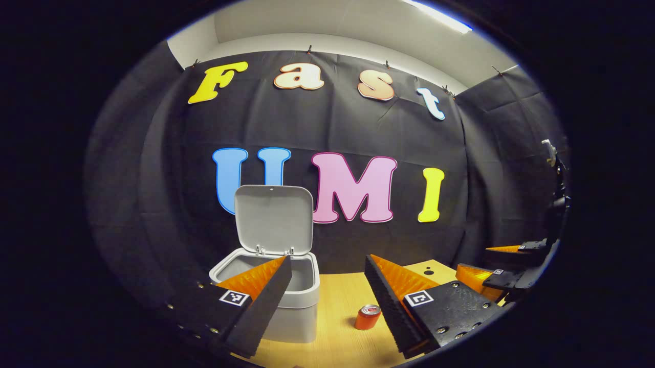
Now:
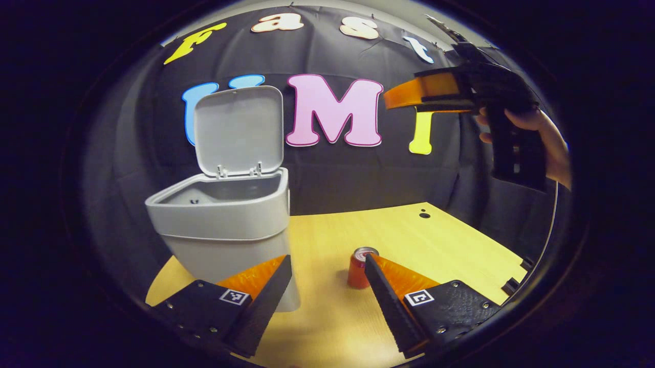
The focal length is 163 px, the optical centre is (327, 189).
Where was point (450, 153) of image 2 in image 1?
[457, 213]
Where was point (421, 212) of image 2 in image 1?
[426, 270]
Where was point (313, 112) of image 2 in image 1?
[334, 193]
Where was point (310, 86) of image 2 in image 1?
[332, 165]
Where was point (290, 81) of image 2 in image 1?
[314, 159]
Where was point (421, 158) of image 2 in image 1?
[429, 224]
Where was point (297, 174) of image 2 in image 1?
[317, 244]
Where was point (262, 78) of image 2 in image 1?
[288, 154]
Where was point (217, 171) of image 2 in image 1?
[256, 249]
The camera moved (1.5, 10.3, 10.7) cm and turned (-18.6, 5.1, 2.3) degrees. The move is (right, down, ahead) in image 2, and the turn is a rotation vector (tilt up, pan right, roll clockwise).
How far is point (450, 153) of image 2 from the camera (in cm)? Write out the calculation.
In image 1: (457, 213)
Lens distortion: too large to triangulate
Depth by eye ≈ 67.6 cm
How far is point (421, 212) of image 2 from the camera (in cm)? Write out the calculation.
In image 1: (426, 270)
Lens distortion: too large to triangulate
Depth by eye ≈ 69.2 cm
